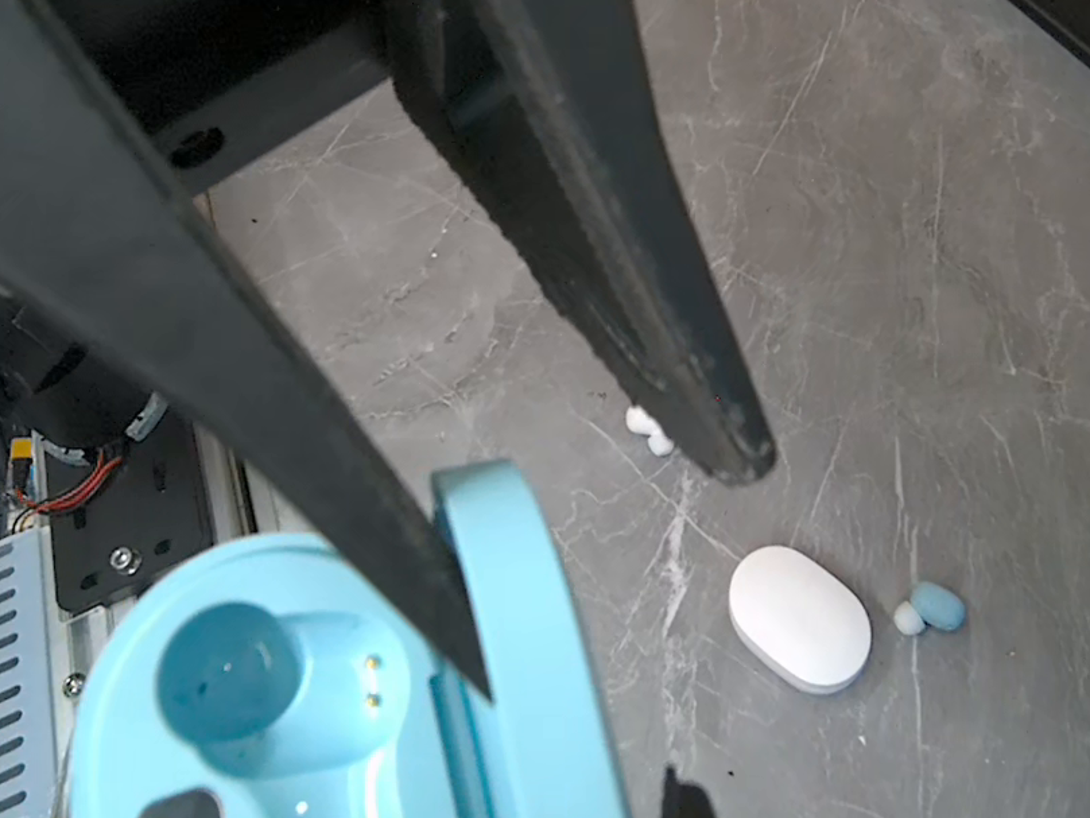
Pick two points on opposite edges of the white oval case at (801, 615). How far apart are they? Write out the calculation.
True size ≈ 4.3 cm
Opposite edges: (763, 660), (834, 577)
Size in the image = √((834 - 763)² + (660 - 577)²) = 109 px
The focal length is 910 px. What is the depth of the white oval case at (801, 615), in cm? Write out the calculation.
Depth = focal length × true size / size in the image = 910 × 4.3 / 109 = 35.9 cm
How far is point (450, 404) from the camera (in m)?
0.455
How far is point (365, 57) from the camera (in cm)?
12.9
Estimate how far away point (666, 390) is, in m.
0.100
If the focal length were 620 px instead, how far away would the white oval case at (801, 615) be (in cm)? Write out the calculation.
Depth = focal length × true size / size in the image = 620 × 4.3 / 109 = 24.5 cm
